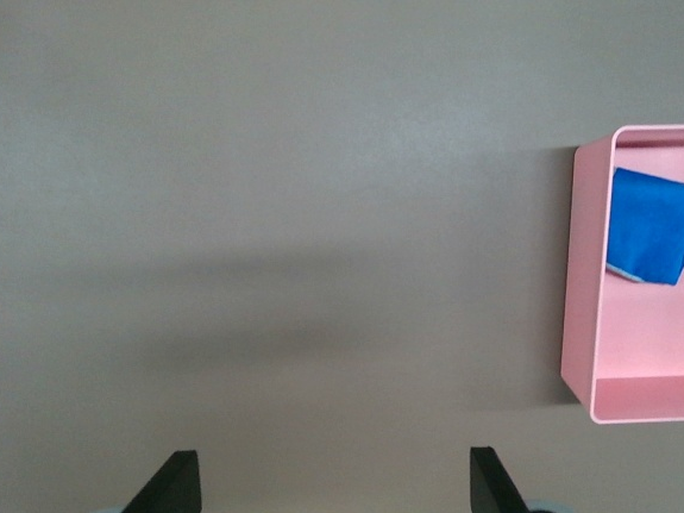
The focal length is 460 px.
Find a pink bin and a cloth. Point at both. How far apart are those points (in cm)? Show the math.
Pink bin: at (584, 299), depth ≈ 53.4 cm
Cloth: at (652, 225), depth ≈ 54.7 cm
Gap in the image plane ≈ 12.5 cm
Depth gap = 54.7 − 53.4 = 1.3 cm
Straight-line distance = √(gap in the image plane² + depth gap²) = √(12.5² + 1.3²) = 12.6 cm
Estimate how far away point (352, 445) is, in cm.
63.2
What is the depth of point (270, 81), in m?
0.53
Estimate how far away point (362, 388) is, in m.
0.61
